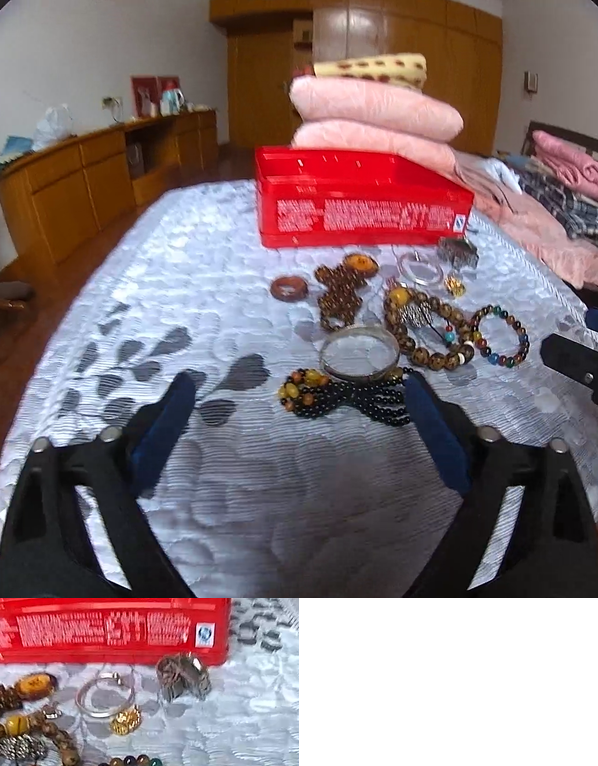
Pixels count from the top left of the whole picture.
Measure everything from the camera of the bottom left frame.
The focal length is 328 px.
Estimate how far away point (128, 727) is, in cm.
21.9
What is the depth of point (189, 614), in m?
0.254
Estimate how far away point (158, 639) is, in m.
0.271
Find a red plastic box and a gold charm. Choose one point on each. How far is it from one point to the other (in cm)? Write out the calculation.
Red plastic box: at (99, 608), depth ≈ 26.0 cm
Gold charm: at (125, 719), depth ≈ 22.4 cm
Difference across the image ≈ 9.4 cm
Depth difference = 26.0 − 22.4 = 3.6 cm
Total distance = √(difference across the image² + depth difference²) = √(9.4² + 3.6²) = 10.1 cm
